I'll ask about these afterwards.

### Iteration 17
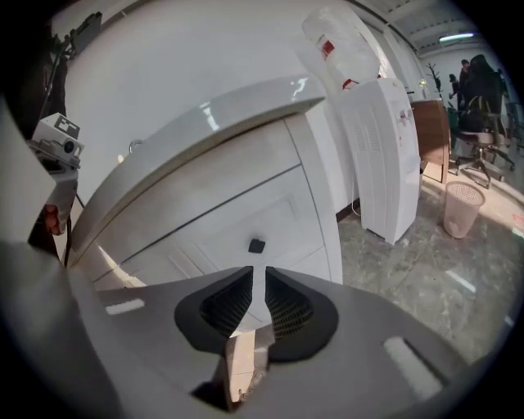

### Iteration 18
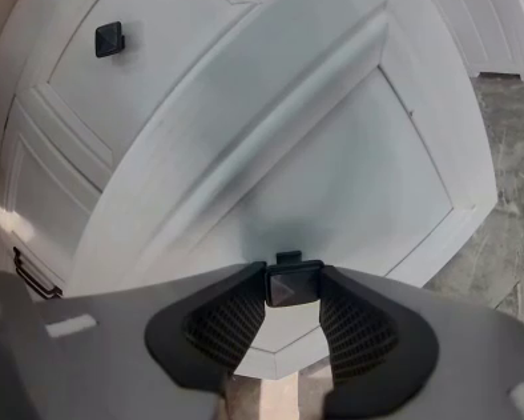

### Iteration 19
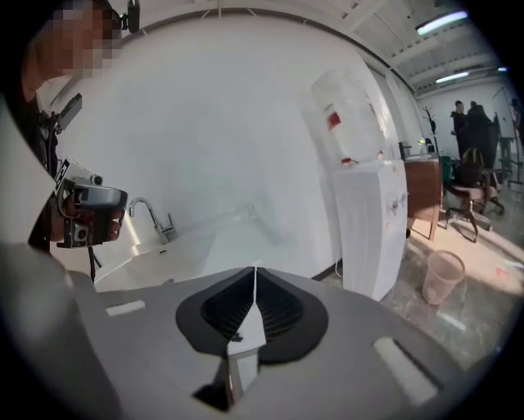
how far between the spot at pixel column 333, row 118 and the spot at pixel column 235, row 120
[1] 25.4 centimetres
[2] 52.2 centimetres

[2] 52.2 centimetres

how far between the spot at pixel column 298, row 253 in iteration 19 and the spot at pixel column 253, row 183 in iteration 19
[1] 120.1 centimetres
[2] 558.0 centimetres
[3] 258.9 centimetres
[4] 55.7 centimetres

[4] 55.7 centimetres

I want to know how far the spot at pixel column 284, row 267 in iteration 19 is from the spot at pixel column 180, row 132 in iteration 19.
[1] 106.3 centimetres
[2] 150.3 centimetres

[1] 106.3 centimetres

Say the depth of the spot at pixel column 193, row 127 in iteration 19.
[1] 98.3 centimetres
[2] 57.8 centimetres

[2] 57.8 centimetres

